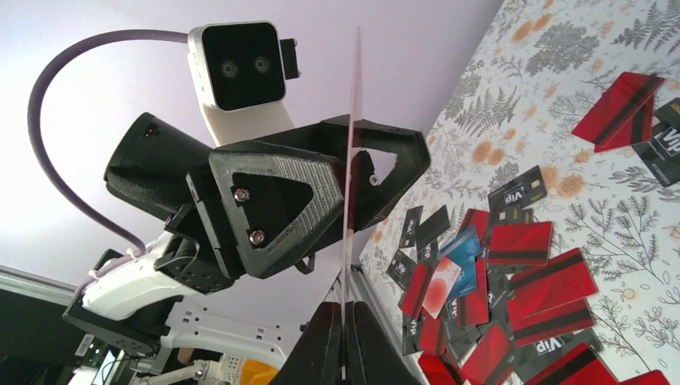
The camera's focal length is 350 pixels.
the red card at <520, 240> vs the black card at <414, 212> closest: red card
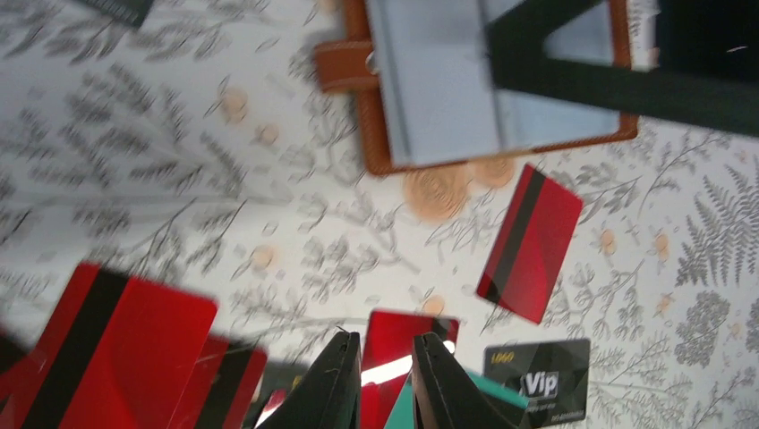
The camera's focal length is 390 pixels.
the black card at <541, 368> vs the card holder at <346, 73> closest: card holder
